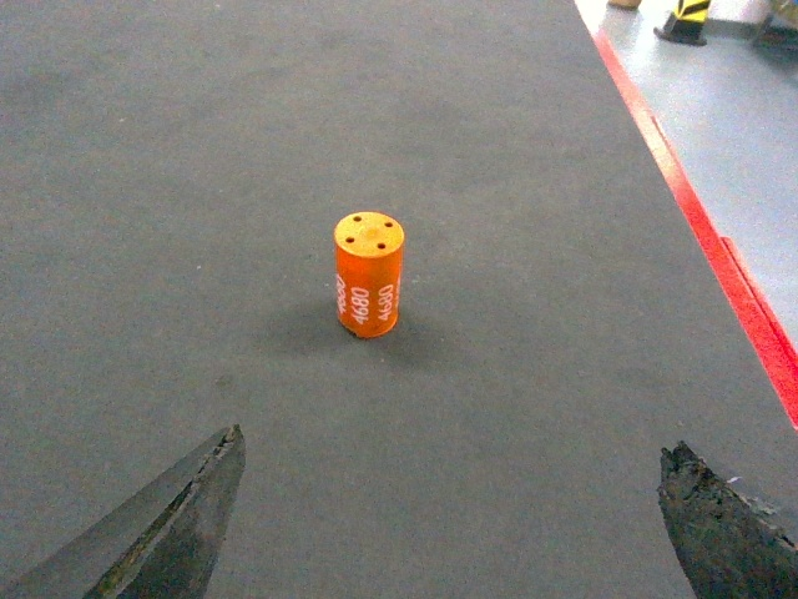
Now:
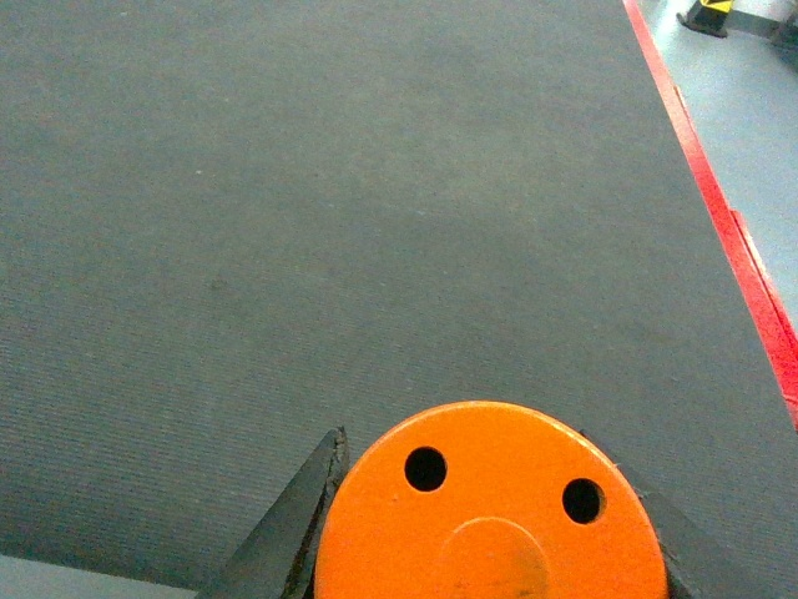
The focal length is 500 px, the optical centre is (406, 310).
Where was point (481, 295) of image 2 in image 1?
[479, 358]
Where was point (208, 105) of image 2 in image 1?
[204, 200]
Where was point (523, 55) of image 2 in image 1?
[499, 107]
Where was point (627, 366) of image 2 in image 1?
[631, 413]
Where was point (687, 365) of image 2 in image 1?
[692, 404]
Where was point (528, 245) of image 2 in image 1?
[520, 300]
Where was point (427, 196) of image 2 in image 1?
[418, 263]
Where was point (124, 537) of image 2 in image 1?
out of view
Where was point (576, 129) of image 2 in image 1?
[558, 173]
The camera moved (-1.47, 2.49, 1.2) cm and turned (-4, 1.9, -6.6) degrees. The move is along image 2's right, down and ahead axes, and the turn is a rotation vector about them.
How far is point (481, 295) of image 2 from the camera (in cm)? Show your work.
Match in image 1: (479, 358)
Lens distortion: small
Corrected for the turn = (479, 358) rotated by (4, -1.9, 6.6) degrees = (458, 330)
Shift in y = 330 - 295 = 35 px
Pixels from centre = 330 - 310 = 20 px
Depth = (focal length * move down - pixels from centre * move ahead) / shift = (500 * 2.49 - 20 * 1.2) / 35 = (1245 - 24) / 35 = 1221 / 35 = 34.9 cm
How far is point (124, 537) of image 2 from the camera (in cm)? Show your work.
Match in image 1: out of view, so can't triangulate
Depth by eye: about 22.9 cm
